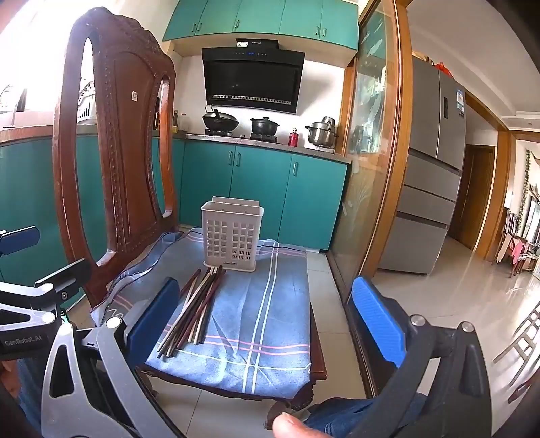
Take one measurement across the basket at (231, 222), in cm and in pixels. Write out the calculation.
Physical size ≈ 13.7 cm
Edge pixels: (203, 230), (258, 237)
Size in the image = √((258 − 203)² + (237 − 230)²) = 55 px
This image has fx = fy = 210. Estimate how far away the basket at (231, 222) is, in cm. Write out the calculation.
Depth = focal length × physical size ÷ size in the image = 210 × 13.7 ÷ 55 = 52.3 cm
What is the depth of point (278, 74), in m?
1.523
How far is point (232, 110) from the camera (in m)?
1.851
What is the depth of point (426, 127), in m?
1.140
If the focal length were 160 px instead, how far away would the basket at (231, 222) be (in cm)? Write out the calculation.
Depth = focal length × physical size ÷ size in the image = 160 × 13.7 ÷ 55 = 39.9 cm
